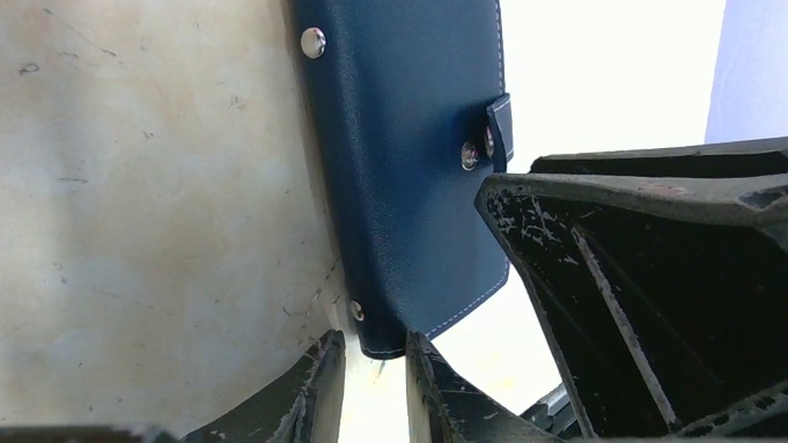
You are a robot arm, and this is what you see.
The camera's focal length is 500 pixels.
Prompt: What is the projected distance from the fingertips to the silver stud near 311,39 along the approach direction in mm? No need to be exact. Tell me briefly.
Response: Estimated 38 millimetres.

Prompt: If I wanted my jaws lined up with the silver stud near 311,39, how far would I slide sideways in mm? No need to be exact. Tell me briefly.
Response: Roughly 14 millimetres left.

Prompt: After a 100 millimetres push forward along its pointing axis, is the end effector still shy of the wallet near 403,58? Reply YES or NO.
Response: NO

Prompt: What's the sideways correction so the jaws line up with the wallet near 403,58 in mm? No need to be exact. Tell me briefly.
Response: 9 millimetres right or so.

